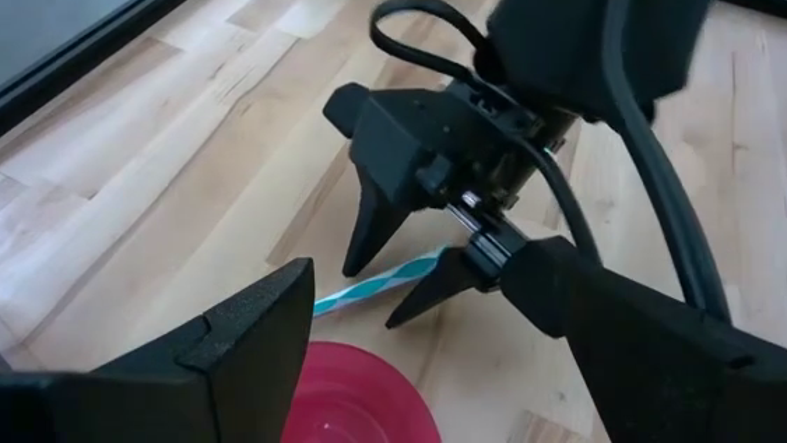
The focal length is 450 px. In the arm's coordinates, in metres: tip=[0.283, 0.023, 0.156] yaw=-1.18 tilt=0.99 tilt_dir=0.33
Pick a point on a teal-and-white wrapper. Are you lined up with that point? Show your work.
Teal-and-white wrapper: at (386, 282)
Going straight down, the gripper lands at: (387, 408)
Error right in the picture ≈ 0.000 m
Error up in the picture ≈ 0.078 m
Picture right, in the arm's axes = (cos(yaw), sin(yaw)) = (cos(-1.18), sin(-1.18)) = (0.381, -0.925)
Picture up, in the arm's axes = (-sin(yaw), cos(yaw)) = (0.925, 0.381)
Move = error right · picture right + error up · picture up = 0.000 · (0.381, -0.925) + 0.078 · (0.925, 0.381) = (0.072, 0.030) m
New position = tip + move = (0.283, 0.023) + (0.072, 0.030) = (0.355, 0.053) m
Length of the move = √(0.072² + 0.030²) = 0.078 m
Lined up (within 0.02 m)? 0.078 ≥ 0.02, so no
